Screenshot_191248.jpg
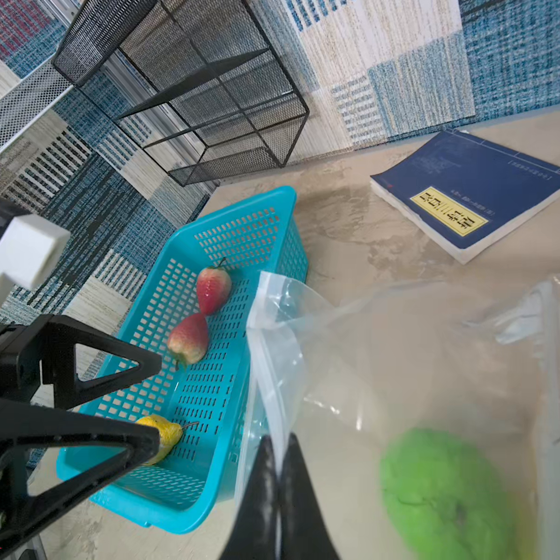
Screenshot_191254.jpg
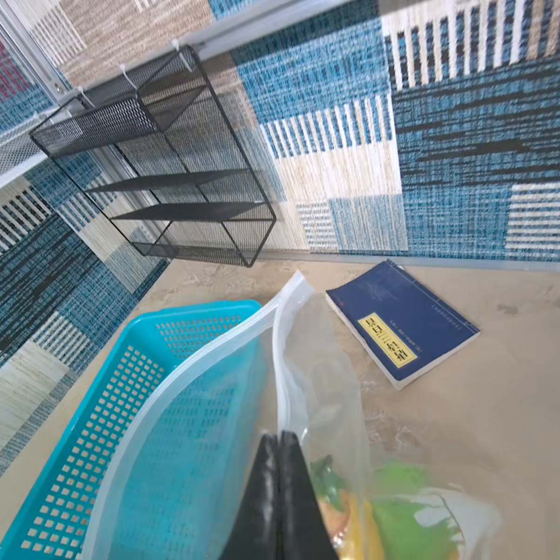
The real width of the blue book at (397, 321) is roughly 18 cm.
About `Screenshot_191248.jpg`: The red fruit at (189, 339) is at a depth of 46 cm.
